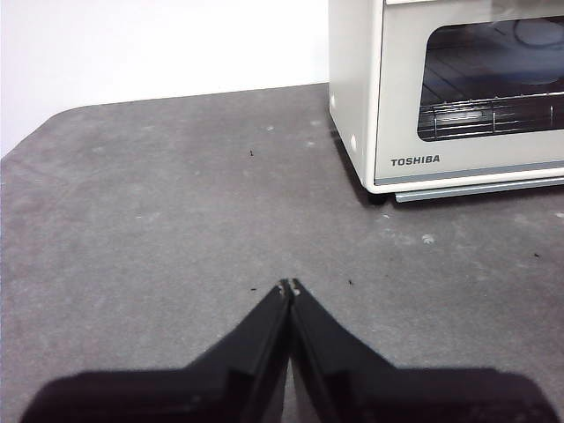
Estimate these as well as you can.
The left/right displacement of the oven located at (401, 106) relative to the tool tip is 8.6 centimetres right.
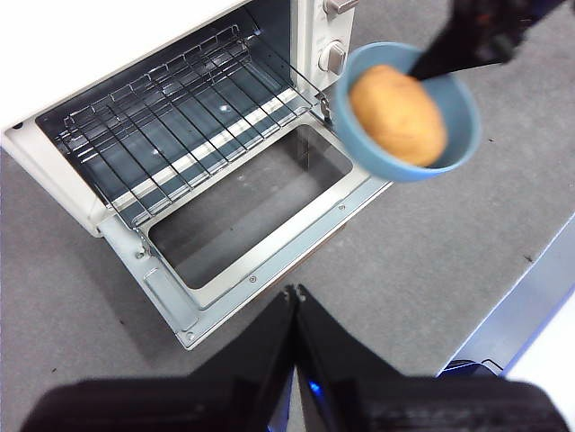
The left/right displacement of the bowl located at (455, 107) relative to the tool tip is 13.9 centimetres right.
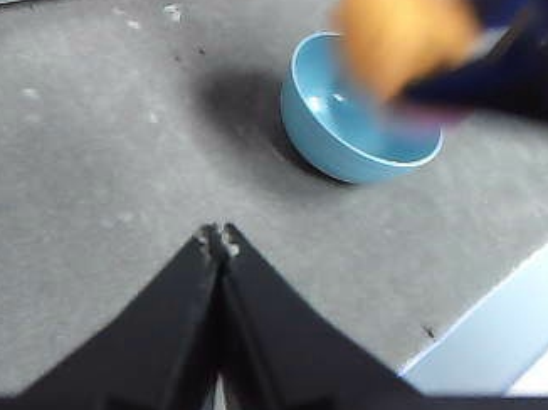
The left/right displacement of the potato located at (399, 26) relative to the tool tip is 8.2 centimetres right.
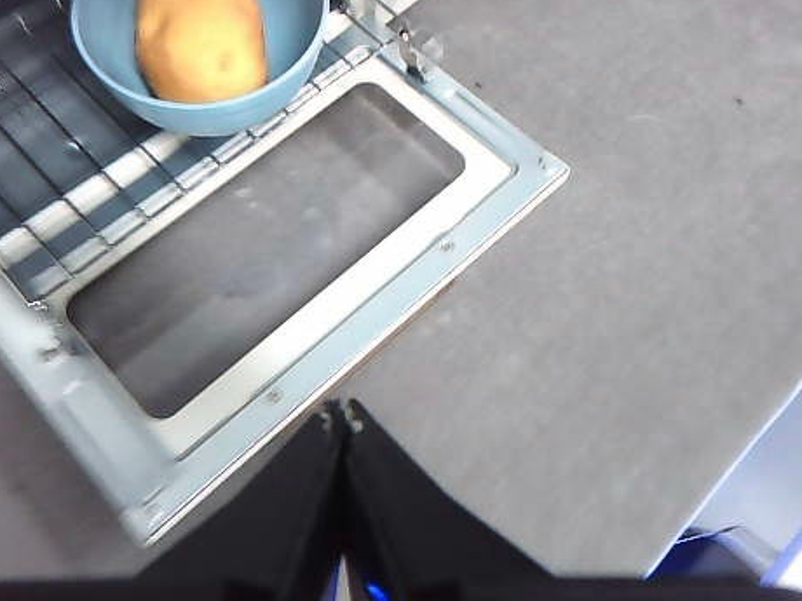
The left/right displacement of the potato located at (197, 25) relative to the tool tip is 7.2 centimetres left.
